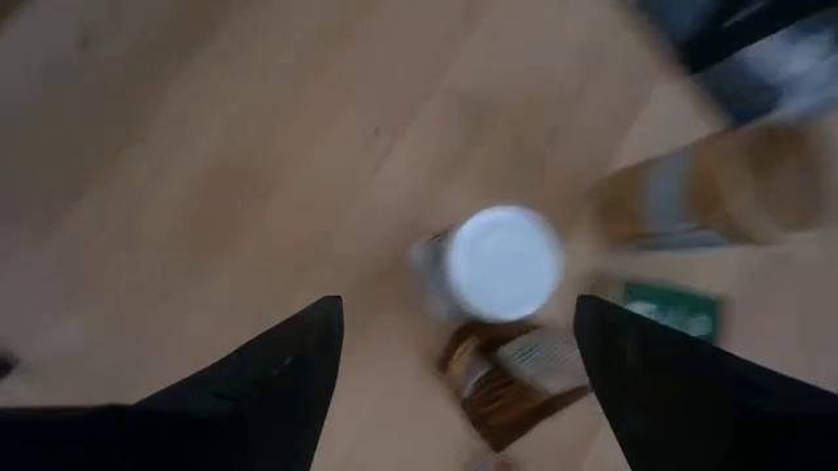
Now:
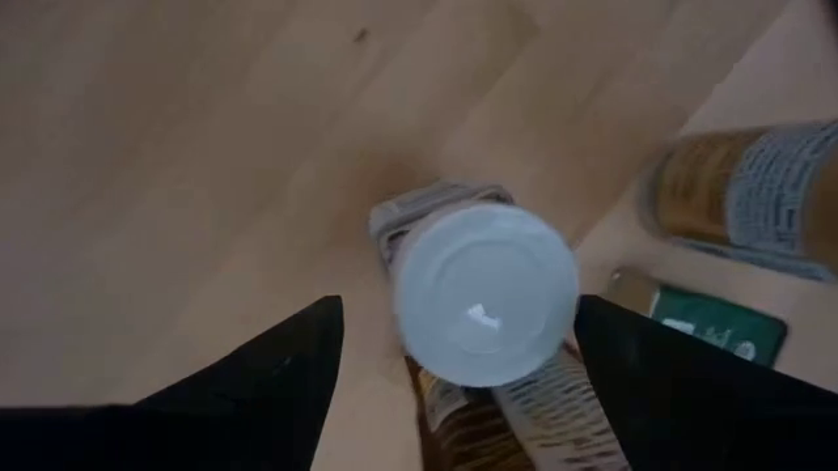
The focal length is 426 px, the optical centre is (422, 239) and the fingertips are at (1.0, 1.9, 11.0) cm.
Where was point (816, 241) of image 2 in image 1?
[702, 214]
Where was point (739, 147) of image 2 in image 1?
[646, 169]
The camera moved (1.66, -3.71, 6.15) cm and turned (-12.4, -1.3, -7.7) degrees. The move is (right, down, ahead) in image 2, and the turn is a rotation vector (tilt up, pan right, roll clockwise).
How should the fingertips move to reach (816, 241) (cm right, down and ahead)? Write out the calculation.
In image 1: (702, 214)
Lens distortion: small
Without the rotation = (702, 214) rotated by (12.4, 1.3, 7.7) degrees = (731, 159)
Disparity in x = 731 − 816 = -85 px
Pixels from centre = 731 − 422 = 309 px
Depth = (focal length × move right − pixels from centre × move ahead) ÷ disparity = (426 × 1.66 − 309 × 6.15) ÷ (-85) = (707.16 − 1900.35) ÷ (-85) = -1193.19 ÷ (-85) = 14.0 cm
Right of the camera ≈ 13.1 cm
Down from the camera ≈ 0.1 cm
Offset = (right, down, depth) − fingertips = (13.1, 0.1, 14.0) − (1.0, 1.9, 11.0) = (12.1, -1.8, 3.0) cm
Between the fingers? no
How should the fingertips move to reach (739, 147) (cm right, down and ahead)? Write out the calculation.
In image 1: (646, 169)
Lens distortion: small
Without the rotation = (646, 169) rotated by (12.4, 1.3, 7.7) degrees = (685, 102)
Disparity in x = 685 − 739 = -54 px
Pixels from centre = 685 − 422 = 263 px
Depth = (focal length × move right − pixels from centre × move ahead) ÷ disparity = (426 × 1.66 − 263 × 6.15) ÷ (-54) = (707.16 − 1617.45) ÷ (-54) = -910.29 ÷ (-54) = 16.9 cm
Right of the camera ≈ 12.8 cm
Down from the camera ≈ -3.7 cm
Offset = (right, down, depth) − fingertips = (12.8, -3.7, 16.9) − (1.0, 1.9, 11.0) = (11.8, -5.6, 5.9) cm
Between the fingers? no
